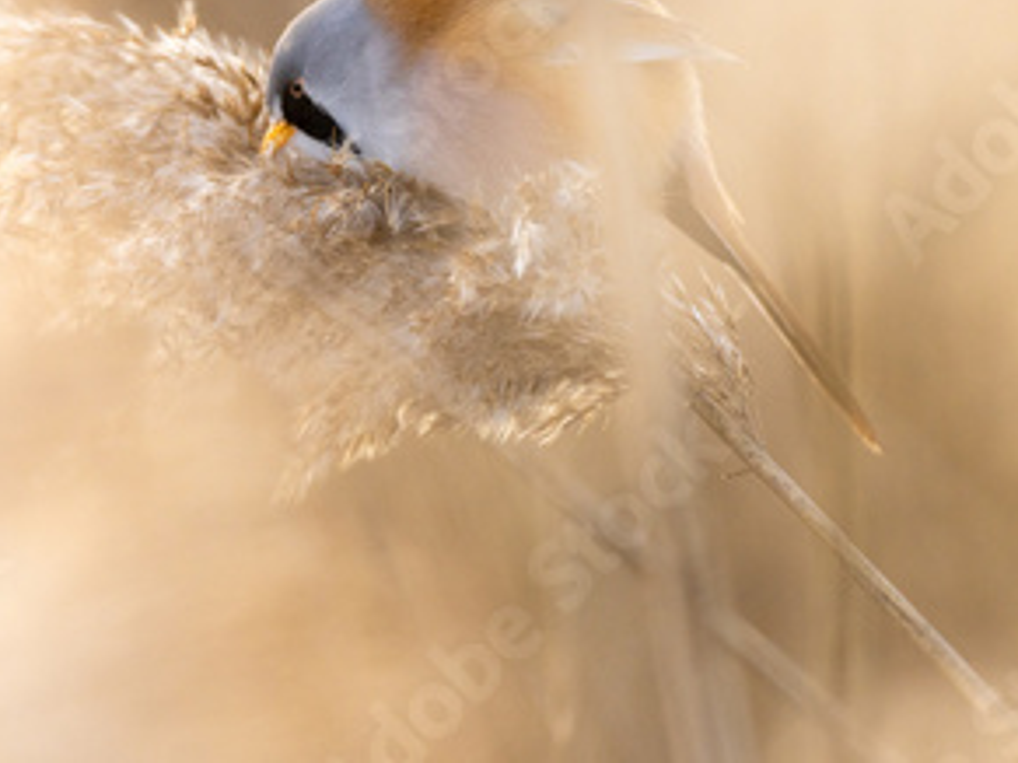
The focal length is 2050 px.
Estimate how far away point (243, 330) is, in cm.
27.2
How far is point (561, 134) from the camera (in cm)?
33.6
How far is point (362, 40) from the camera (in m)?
0.34
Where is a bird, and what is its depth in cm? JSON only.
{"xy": [519, 96], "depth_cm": 33.9}
